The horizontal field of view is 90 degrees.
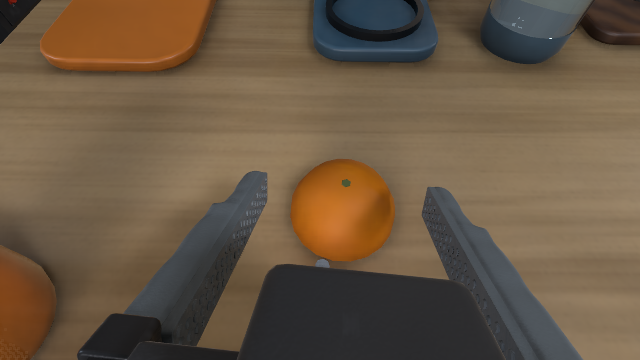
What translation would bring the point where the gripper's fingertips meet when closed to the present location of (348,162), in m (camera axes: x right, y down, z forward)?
(0.006, -0.019, 0.044)

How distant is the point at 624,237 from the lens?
0.217m

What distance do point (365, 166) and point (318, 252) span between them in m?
0.064

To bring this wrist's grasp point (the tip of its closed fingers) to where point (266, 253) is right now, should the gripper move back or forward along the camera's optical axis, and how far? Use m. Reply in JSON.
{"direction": "forward", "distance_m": 0.040}

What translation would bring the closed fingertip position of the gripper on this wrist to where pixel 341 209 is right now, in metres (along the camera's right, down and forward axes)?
(0.000, 0.010, 0.021)

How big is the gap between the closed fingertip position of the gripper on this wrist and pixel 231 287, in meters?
0.092

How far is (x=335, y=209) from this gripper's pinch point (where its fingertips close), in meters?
0.024

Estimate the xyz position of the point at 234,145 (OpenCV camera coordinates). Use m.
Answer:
(-0.068, -0.027, 0.257)

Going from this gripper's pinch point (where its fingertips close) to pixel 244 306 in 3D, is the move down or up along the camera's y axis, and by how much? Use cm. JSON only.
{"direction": "down", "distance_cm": 6.7}

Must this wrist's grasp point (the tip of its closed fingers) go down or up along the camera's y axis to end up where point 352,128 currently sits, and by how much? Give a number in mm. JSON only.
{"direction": "up", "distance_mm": 50}

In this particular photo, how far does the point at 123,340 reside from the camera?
0.068 meters

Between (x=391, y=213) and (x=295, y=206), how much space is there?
0.062 metres

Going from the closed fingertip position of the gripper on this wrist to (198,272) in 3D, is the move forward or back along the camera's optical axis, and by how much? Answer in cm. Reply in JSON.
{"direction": "back", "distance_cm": 7.4}

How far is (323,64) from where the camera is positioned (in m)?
0.314

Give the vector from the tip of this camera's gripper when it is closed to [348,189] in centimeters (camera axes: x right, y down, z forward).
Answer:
(0.4, -0.1, 2.5)

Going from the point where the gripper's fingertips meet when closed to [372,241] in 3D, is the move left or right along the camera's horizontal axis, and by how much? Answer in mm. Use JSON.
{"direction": "right", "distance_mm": 19}

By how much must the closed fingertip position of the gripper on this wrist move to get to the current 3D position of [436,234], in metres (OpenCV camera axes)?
(0.038, 0.017, -0.028)

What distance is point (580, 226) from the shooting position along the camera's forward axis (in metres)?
0.221

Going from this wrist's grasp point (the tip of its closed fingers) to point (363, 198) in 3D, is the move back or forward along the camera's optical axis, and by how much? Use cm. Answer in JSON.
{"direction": "forward", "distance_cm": 2.4}

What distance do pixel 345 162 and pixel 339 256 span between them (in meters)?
0.060
